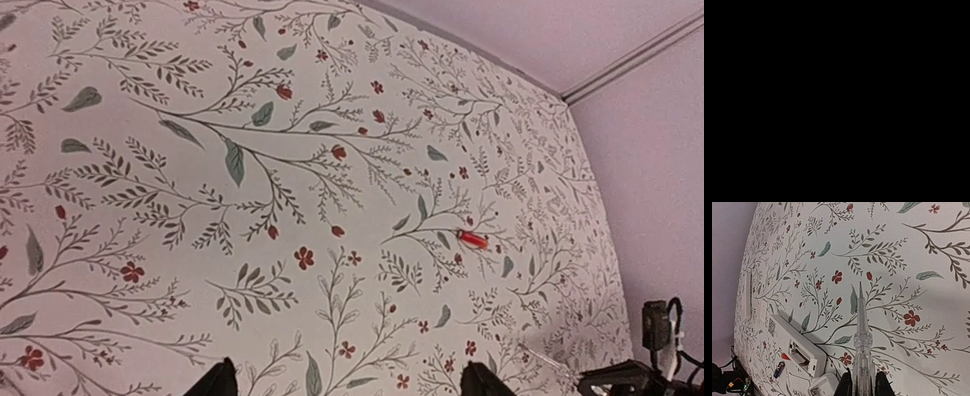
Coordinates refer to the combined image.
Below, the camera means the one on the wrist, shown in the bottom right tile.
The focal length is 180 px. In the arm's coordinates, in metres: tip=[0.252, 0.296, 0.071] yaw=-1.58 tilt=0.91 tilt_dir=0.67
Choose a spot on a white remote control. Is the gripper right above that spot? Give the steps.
White remote control: at (793, 346)
Going straight down, the gripper lands at: (910, 359)
Gap right in the image ≈ -0.163 m
Gap up in the image ≈ 0.003 m
Image right, in the arm's axes = (cos(yaw), sin(yaw)) = (cos(-1.58), sin(-1.58)) = (-0.009, -1.000)
Image up, in the arm's axes = (-sin(yaw), cos(yaw)) = (1.000, -0.009)
Move = gap right × image right + gap up × image up = -0.163 × (-0.009, -1.000) + 0.003 × (1.000, -0.009) = (0.004, 0.163) m
Target = tip + move = (0.252, 0.296) + (0.004, 0.163) = (0.256, 0.459) m
Length of the move = √(0.004² + 0.163²) = 0.163 m
Lined up (within 0.02 m)? 0.163 ≥ 0.02, so no
